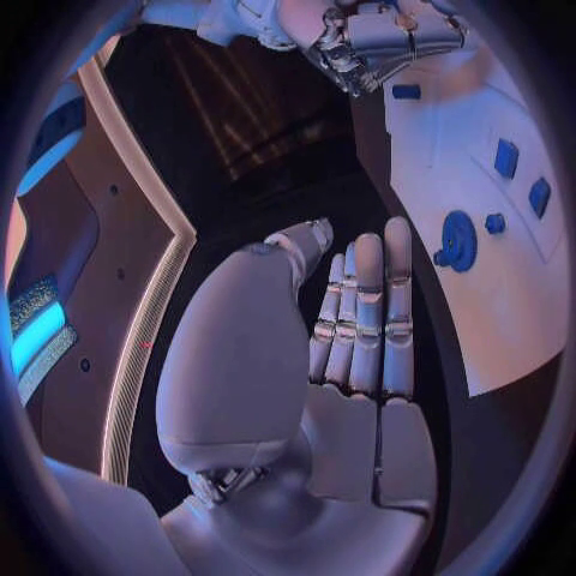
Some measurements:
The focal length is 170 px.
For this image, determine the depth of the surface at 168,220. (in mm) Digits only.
1203
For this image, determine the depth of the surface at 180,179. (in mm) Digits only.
1184
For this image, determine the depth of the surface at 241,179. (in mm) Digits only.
1191
